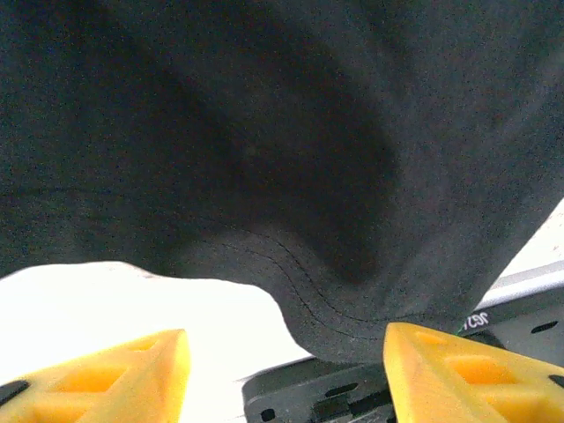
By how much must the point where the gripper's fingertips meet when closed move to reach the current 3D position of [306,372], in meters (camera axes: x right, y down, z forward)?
(0.009, 0.036, 0.059)

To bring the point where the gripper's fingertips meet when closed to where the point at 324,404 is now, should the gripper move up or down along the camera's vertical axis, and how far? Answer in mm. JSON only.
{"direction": "down", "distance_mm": 60}

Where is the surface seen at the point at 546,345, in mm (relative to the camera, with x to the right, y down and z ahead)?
(152, 77, 197)

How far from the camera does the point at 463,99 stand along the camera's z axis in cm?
9.7

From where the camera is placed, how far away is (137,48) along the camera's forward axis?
73 mm

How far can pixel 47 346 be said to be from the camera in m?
0.11

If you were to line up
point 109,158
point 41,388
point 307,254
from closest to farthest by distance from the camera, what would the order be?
point 41,388 < point 109,158 < point 307,254

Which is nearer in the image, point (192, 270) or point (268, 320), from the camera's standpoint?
point (192, 270)

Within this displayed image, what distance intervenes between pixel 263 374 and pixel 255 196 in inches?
3.68

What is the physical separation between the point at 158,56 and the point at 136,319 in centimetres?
8.2

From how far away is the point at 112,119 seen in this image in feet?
0.26

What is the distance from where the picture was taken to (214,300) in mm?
117

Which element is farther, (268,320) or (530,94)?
(268,320)

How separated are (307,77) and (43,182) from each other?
0.07 metres

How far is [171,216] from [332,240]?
0.165 ft

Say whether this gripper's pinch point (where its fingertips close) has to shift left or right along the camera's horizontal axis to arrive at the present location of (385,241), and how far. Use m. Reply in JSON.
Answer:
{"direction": "right", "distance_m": 0.033}

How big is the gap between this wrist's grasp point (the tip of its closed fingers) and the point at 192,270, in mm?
34

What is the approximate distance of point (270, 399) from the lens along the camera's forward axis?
153 mm

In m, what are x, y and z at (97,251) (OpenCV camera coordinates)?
(-0.049, 0.011, 0.091)

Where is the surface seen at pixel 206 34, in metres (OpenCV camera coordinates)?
(-0.017, -0.038, 0.074)

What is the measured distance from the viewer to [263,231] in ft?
0.34

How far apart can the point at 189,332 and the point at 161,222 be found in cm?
5.1

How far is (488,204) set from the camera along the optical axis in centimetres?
12.1

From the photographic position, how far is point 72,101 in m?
0.07

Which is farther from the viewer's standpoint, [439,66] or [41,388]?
[439,66]

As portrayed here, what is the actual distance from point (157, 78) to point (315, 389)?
0.477ft

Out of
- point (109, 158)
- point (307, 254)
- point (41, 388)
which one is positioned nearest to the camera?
point (41, 388)
